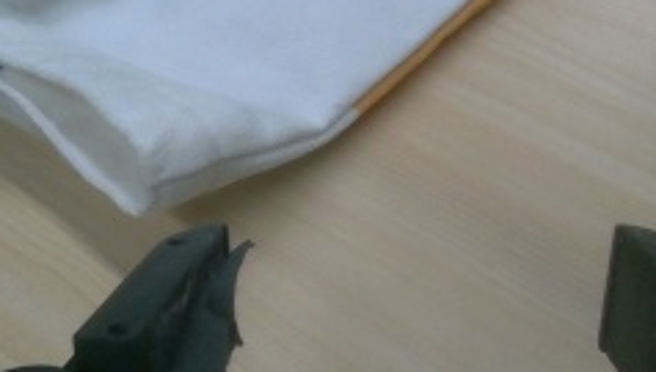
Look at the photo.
Is the camera more than 94 mm away from pixel (186, 75)? Answer yes or no.
yes

Taking pixel (26, 326) as the closer one, how much farther is pixel (527, 84)?
38 mm behind.

Give me the depth of pixel (282, 136).
Close to 181 mm.

Measure pixel (624, 141) to pixel (26, 326), straight line.
My estimate is 184 mm.

Find the distance between pixel (624, 141) and the camera.
185 mm from the camera.

